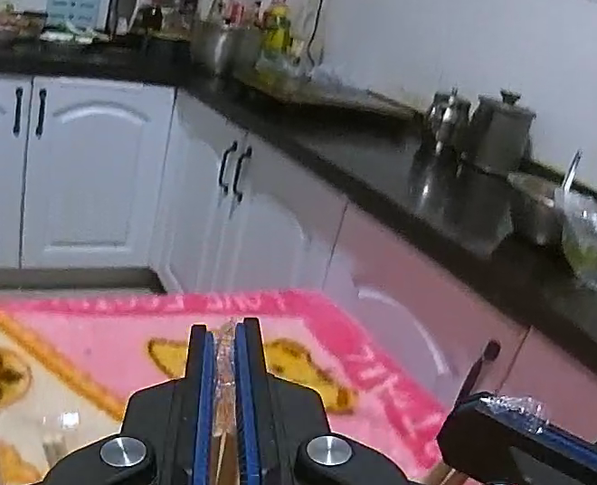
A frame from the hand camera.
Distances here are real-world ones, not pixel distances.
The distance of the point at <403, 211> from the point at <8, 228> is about 119.6 cm.
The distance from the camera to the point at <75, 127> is 142.0 cm.
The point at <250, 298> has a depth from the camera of 78.7 cm.
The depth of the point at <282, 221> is 108.9 cm.
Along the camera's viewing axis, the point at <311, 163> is 96.7 cm out.
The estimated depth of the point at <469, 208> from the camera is 84.4 cm.
